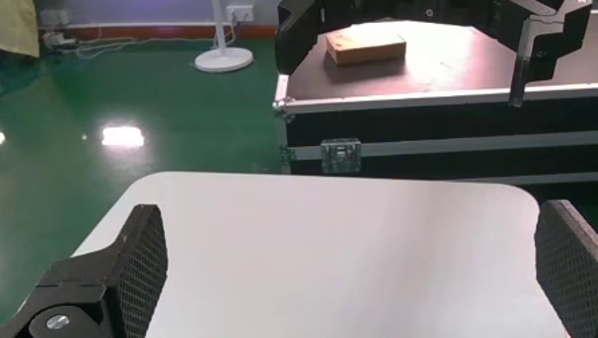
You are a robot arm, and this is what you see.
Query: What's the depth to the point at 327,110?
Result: In camera coordinates, the point at 327,110 has a depth of 1.68 meters.
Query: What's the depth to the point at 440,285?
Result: In camera coordinates, the point at 440,285 has a depth of 0.65 meters.
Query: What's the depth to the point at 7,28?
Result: In camera coordinates, the point at 7,28 has a depth of 3.46 meters.
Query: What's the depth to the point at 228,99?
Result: In camera coordinates, the point at 228,99 has a depth of 3.00 meters.
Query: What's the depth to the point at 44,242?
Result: In camera coordinates, the point at 44,242 has a depth of 2.01 meters.
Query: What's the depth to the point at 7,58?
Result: In camera coordinates, the point at 7,58 has a depth of 3.51 meters.
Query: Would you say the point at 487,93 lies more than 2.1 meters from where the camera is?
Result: nope
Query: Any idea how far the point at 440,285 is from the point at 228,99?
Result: A string stretched from the point at 440,285 to the point at 228,99 would measure 2.46 meters.
